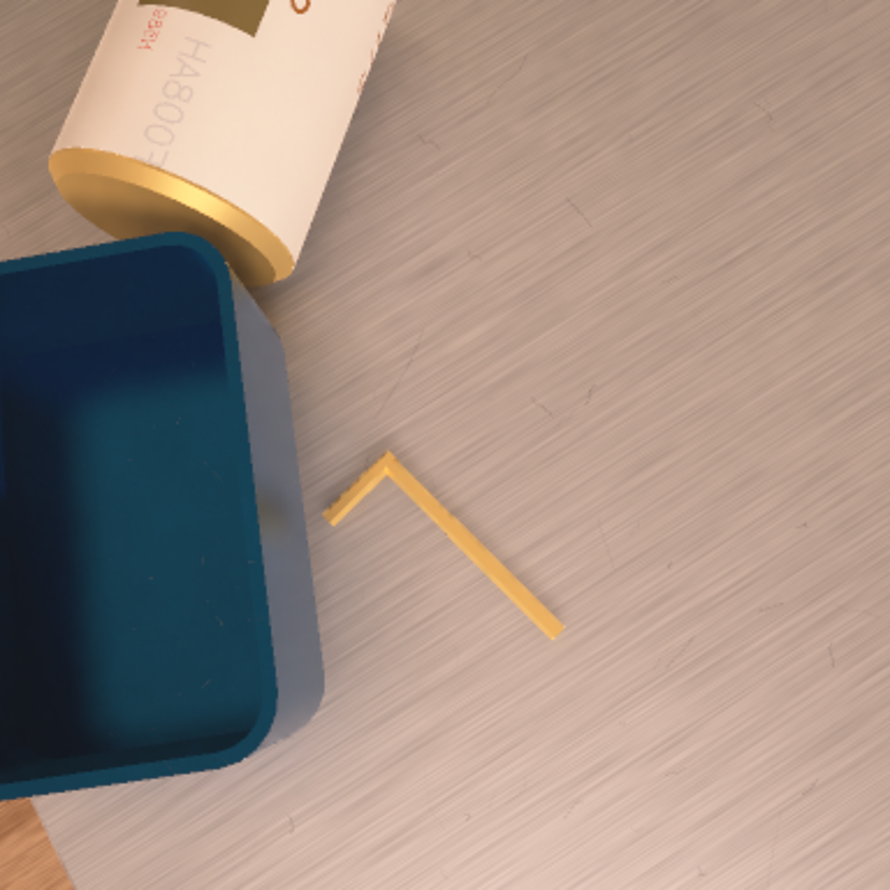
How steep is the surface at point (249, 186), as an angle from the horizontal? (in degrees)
49°
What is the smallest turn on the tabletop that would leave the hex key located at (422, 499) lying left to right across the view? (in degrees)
45°
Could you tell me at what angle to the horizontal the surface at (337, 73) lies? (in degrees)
72°
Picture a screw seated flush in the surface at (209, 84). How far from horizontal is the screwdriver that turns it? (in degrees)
71°
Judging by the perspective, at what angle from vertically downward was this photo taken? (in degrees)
12°
